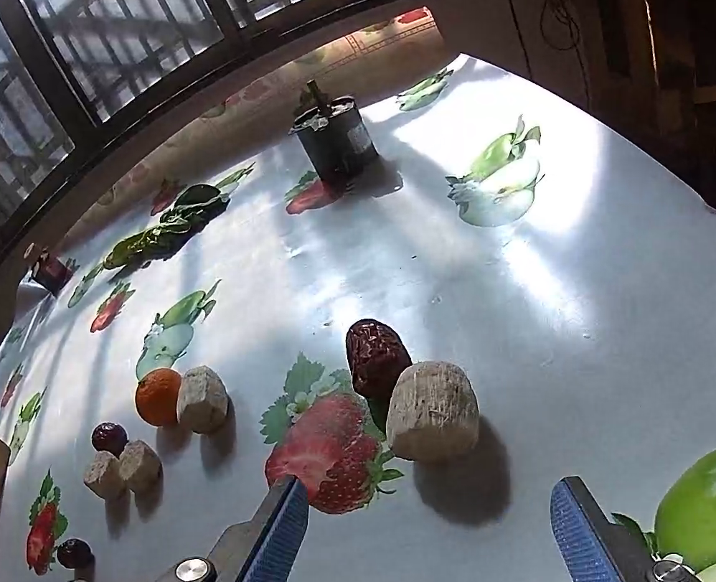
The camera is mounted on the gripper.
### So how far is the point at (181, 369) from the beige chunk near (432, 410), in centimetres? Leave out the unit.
20.5

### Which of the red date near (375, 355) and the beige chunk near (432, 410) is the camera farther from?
red date

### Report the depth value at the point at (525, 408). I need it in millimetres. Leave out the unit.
155

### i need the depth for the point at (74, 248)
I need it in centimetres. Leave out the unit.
71.7

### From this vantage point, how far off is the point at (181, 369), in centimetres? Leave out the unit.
28.2

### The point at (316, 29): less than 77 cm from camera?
No

